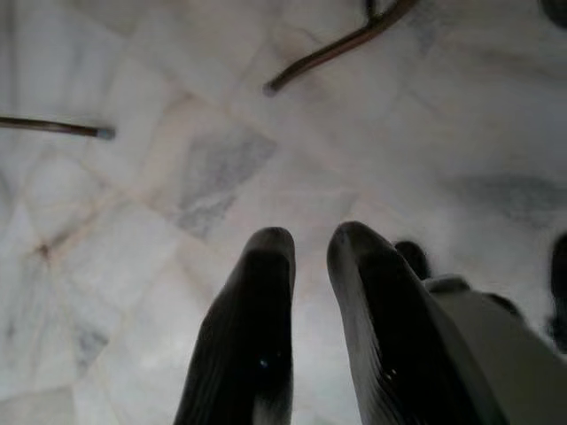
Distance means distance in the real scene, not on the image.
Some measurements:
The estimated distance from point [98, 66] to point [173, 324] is 614 mm.
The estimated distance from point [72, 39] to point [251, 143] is 537 mm.
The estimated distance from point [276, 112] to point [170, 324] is 488 mm.
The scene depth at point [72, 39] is 852 mm.
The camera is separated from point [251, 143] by 715 mm.
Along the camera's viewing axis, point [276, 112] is 703 mm out.
